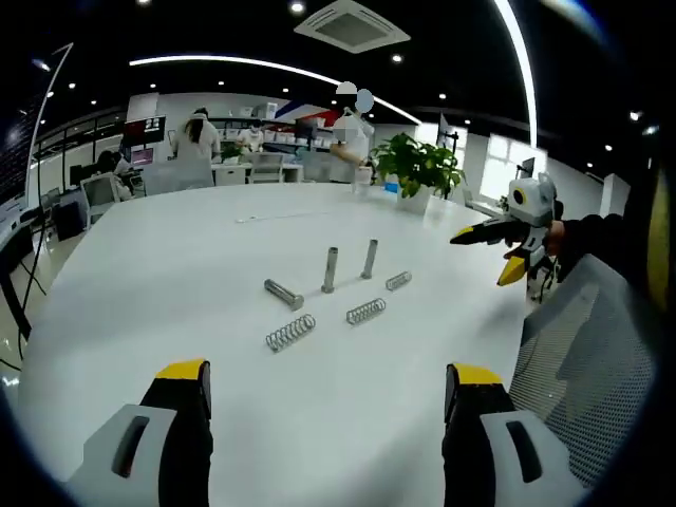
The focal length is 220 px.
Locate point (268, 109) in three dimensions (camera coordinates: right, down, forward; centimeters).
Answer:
(-105.4, -251.0, 293.0)

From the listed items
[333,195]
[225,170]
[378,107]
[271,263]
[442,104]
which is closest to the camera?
[271,263]

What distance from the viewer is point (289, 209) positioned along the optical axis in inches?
24.23

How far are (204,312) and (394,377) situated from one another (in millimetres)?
203

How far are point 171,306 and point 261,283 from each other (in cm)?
12.0

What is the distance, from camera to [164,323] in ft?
0.59

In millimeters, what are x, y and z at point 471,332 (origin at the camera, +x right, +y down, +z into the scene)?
(172, 87, 230)

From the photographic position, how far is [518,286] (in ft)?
1.16

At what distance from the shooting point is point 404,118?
5.10 m

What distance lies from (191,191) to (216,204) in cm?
32.2

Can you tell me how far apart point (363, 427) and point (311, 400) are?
0.04 metres

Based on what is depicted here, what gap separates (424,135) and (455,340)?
6258 mm

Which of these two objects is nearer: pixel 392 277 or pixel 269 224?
pixel 392 277

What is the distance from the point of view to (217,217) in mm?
499

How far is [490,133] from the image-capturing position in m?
3.60

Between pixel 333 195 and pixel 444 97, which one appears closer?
pixel 333 195

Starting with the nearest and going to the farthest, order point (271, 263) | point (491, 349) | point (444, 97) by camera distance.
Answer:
point (491, 349) → point (271, 263) → point (444, 97)

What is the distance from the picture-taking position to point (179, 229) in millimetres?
403

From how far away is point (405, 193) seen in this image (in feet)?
2.65

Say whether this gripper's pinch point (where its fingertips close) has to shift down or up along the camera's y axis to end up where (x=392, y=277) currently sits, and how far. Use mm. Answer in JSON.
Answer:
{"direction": "up", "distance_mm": 36}

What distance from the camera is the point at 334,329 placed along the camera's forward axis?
22.1 cm

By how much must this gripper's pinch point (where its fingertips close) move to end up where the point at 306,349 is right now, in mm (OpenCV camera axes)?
(-28, 21, 77)

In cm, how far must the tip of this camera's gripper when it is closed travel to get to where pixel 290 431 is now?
6.6

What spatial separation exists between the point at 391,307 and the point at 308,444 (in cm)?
18.7

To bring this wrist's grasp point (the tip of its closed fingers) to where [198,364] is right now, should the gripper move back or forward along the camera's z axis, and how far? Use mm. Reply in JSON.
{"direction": "back", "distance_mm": 31}

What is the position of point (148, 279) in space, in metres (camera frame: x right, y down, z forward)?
(-0.263, 0.024, 0.238)
